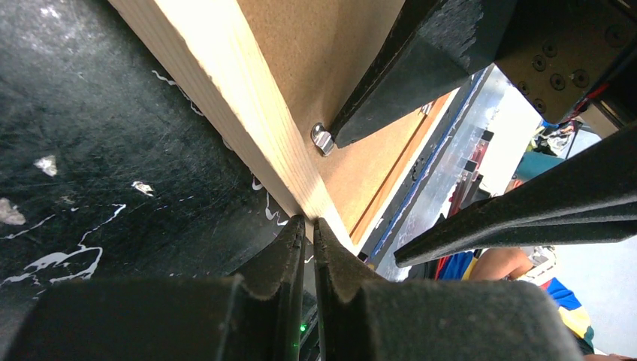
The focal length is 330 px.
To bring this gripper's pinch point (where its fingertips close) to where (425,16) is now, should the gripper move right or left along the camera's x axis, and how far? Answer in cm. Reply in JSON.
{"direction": "right", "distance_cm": 3.7}

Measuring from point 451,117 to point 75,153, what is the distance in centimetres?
42.1

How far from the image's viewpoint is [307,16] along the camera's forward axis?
10.1 centimetres

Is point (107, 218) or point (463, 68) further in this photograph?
point (463, 68)

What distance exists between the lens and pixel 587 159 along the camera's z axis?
0.241 feet

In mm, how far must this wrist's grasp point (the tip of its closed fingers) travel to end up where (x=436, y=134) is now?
288

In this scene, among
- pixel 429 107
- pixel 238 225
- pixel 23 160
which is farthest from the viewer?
pixel 429 107

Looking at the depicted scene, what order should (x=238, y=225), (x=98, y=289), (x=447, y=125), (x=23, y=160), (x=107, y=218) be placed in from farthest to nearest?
(x=447, y=125)
(x=238, y=225)
(x=107, y=218)
(x=23, y=160)
(x=98, y=289)

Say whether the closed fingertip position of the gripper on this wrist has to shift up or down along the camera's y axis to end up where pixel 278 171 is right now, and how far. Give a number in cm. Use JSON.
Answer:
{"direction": "up", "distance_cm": 2.1}

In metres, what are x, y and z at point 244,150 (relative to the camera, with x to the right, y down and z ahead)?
(-0.020, -0.010, 0.097)

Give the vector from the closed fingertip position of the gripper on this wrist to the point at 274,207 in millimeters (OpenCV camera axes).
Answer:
(-15, -6, 1)

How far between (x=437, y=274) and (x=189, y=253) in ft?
3.649

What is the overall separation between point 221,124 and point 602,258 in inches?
120.80

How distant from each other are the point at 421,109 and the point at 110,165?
0.691ft

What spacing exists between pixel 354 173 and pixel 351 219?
39 millimetres

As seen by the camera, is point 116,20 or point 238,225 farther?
point 238,225

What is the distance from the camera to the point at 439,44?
11.1 cm

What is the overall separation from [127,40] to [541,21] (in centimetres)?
12.7

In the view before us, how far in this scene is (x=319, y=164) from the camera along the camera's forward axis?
151 mm

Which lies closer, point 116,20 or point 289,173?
point 116,20

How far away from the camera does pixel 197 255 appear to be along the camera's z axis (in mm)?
120

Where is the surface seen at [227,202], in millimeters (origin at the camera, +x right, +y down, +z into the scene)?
(-32, 7, 121)

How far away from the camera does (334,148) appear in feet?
0.513

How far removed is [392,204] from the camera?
1.178ft

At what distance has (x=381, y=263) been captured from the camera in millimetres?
459

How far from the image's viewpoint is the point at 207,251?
4.89 inches

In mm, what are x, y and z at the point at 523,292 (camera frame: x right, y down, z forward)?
(22, 11, 33)
